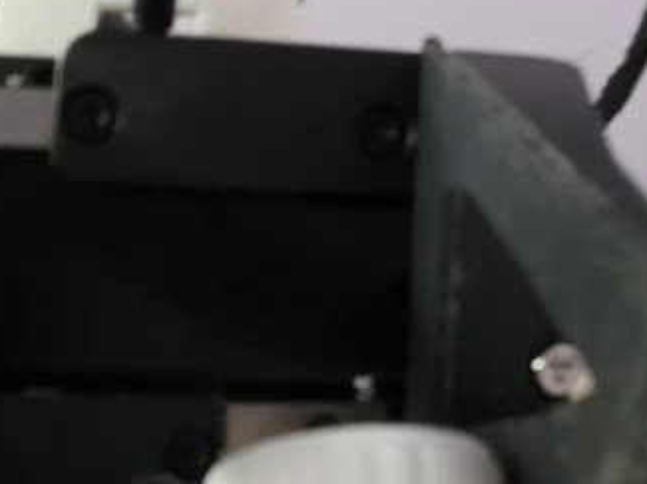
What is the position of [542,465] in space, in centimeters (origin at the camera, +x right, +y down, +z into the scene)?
(2.1, 2.1, 9.5)

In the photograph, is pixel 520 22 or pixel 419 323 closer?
pixel 419 323

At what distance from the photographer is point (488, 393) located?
0.386ft

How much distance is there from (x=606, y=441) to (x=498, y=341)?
3.7 centimetres

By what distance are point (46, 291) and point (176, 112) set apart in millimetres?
30

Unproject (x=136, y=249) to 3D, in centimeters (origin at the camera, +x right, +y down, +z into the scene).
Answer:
(-2.5, 0.1, 13.4)

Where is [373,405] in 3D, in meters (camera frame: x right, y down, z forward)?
(0.007, 0.023, 0.145)

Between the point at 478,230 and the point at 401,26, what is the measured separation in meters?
0.60

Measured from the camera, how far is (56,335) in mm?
135

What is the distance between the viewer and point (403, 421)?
0.431ft

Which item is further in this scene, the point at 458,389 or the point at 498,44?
the point at 498,44

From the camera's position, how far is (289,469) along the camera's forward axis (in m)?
0.09

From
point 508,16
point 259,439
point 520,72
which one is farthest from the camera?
point 508,16

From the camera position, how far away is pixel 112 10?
0.504ft

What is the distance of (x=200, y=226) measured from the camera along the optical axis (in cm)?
13.5

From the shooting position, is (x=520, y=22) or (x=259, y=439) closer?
(x=259, y=439)

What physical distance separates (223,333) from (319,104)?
3.3 centimetres

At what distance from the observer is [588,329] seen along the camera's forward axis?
3.29 inches

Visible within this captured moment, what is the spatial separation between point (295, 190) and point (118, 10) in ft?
0.15

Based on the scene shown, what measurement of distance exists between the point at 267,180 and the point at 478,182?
0.107ft

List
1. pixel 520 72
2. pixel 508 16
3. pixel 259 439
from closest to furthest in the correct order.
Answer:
pixel 520 72, pixel 259 439, pixel 508 16

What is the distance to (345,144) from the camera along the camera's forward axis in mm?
134

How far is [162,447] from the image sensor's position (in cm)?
13.1
